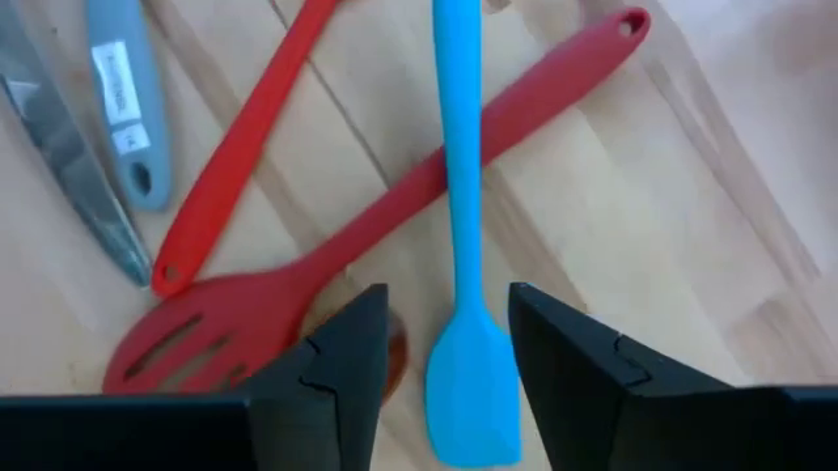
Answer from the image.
How far should the end effector advance along its axis to be level with the blue silicone utensil near column 126, row 79 (m)? Return JSON. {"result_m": 0.068}
How far should the end effector advance along its axis to be level with the blue silicone spatula near column 473, row 412 (m)? Return JSON. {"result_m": 0.042}
How far should the end effector advance along its axis to be level with the slim utensil near column 207, row 207 (m)? Return JSON. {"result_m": 0.062}
How far should the end effector advance along its axis to be level with the pale-handled knife near column 28, row 84 (m)? Return JSON. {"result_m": 0.074}
The pale-handled knife near column 28, row 84 - right of the hand or not? Return JSON. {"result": false}
I need to point straight at the blue silicone utensil near column 126, row 79. How much left/right, how much up/down (m)? Return JSON. Count left and down as positive. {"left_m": 0.117, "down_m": -0.054}
